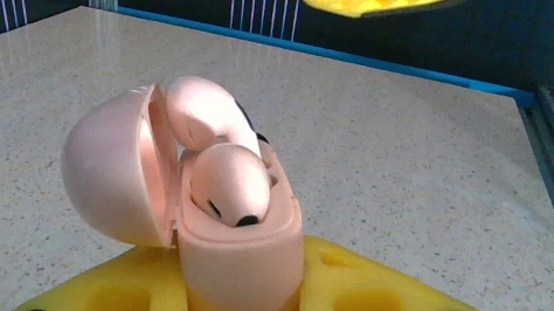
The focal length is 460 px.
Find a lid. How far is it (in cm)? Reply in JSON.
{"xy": [119, 150], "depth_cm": 6.7}
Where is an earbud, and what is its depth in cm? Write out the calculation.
Location: (229, 180)
Edge pixels: (230, 143), (230, 226)
Apparent span = 226 - 143 = 83 px
Actual span ~ 1.3 cm
Distance = focal length * actual span / apparent span = 460 * 1.3 / 83 = 7.2 cm
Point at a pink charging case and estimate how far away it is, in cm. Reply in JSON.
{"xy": [123, 173], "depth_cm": 6.5}
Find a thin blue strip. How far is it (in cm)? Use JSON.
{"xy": [507, 91], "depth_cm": 64.9}
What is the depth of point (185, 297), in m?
0.066
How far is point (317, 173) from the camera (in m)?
0.415
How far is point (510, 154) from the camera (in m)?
0.470
